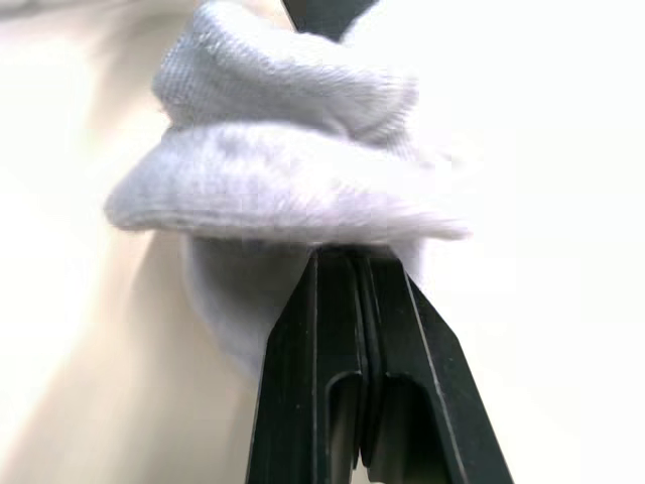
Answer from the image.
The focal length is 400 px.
Q1. The spot at <267, 128> — depth (millimetres)? Digits only.
A1. 63

Q2. Which object lies further away from the lens, the spot at <84, 401> or the spot at <374, 188>?
A2. spot at <84, 401>

Q3. Can you estimate how far the spot at <174, 404> is from the spot at <267, 128> (millimetres)? Digits only.
A3. 78

Q4. Depth of the spot at <225, 142> from the viewer (millimetres)? Digits only.
A4. 62

Q5. The spot at <415, 143> or the spot at <109, 460>, which one's closer?
A5. spot at <415, 143>

Q6. Checking: how far is the spot at <174, 404> from my camera right now (millimetres)? Digits only.
A6. 102

